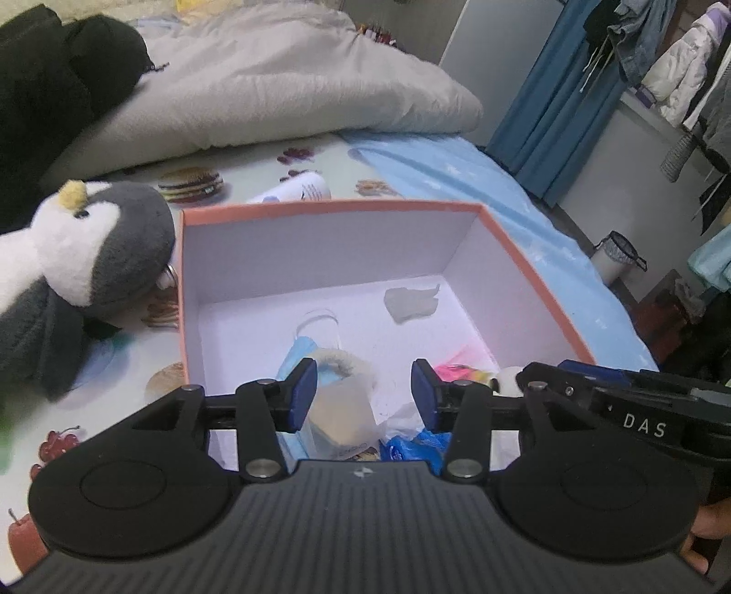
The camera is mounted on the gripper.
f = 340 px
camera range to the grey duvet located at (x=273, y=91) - 42.7cm
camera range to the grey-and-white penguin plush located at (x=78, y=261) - 19.8cm
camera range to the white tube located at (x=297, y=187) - 38.8cm
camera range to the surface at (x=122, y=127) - 30.6cm
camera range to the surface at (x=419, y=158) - 63.0cm
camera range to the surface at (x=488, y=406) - 8.7cm
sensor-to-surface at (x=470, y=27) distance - 127.6cm
